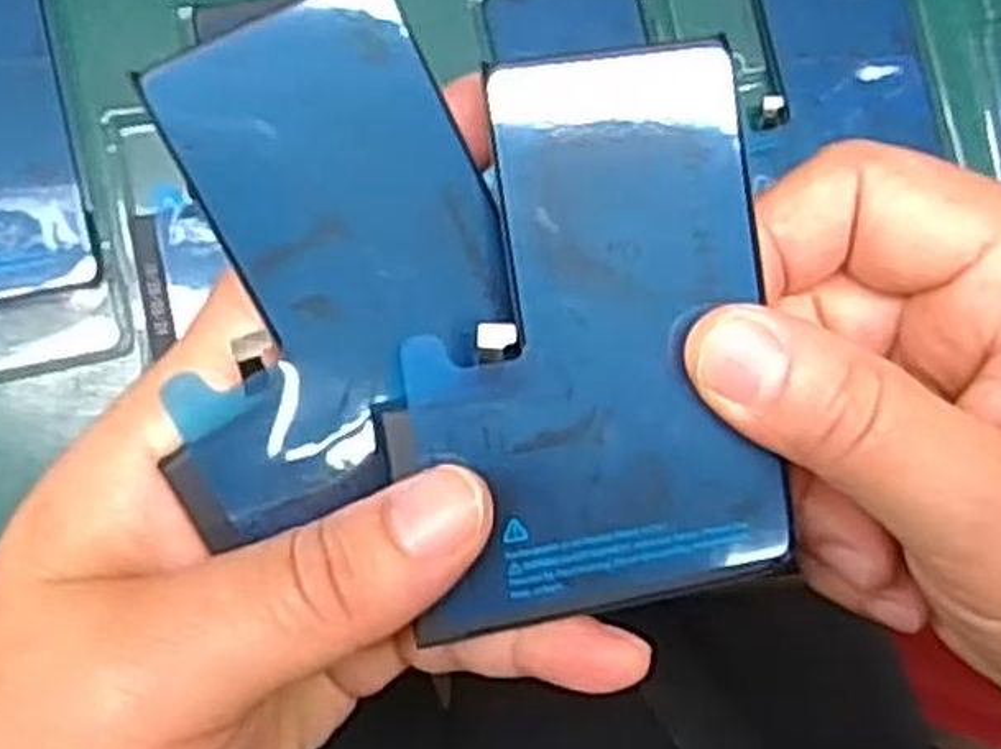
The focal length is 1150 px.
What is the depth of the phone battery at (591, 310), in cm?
18.5
